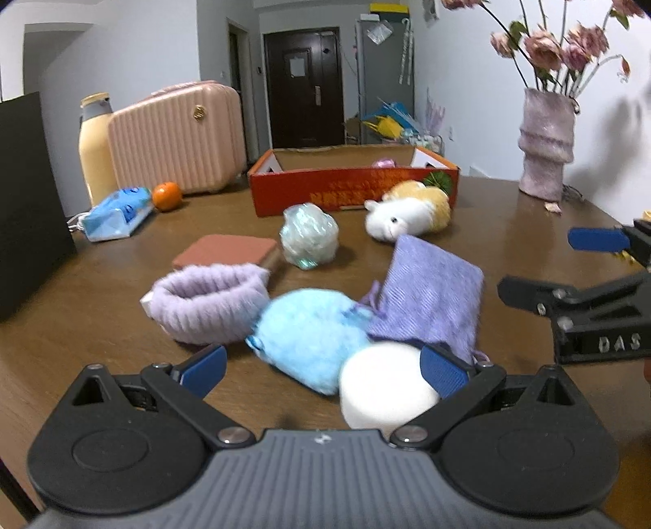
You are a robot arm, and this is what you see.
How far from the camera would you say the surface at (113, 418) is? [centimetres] Maybe 5.4 centimetres.
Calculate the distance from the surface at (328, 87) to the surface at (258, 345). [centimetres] Just about 488.2 centimetres.
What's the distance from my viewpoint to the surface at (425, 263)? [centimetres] Estimated at 24.6 centimetres.
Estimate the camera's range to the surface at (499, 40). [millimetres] Close to 433 millimetres.
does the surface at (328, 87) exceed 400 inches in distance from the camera No
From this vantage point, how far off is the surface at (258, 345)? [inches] Around 7.8 inches.
